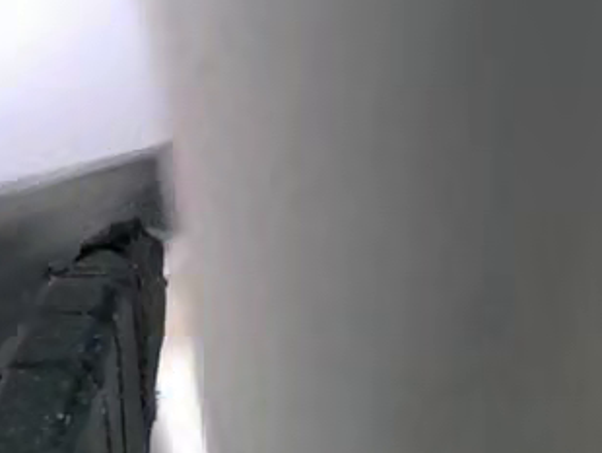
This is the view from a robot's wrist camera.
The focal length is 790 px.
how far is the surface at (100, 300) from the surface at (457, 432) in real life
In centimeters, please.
3.9 cm
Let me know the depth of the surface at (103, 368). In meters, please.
0.071 m
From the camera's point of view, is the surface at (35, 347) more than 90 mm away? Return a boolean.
false
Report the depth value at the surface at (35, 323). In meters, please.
0.075 m
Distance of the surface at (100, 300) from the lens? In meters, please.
0.078 m
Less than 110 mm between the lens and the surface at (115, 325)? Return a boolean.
true
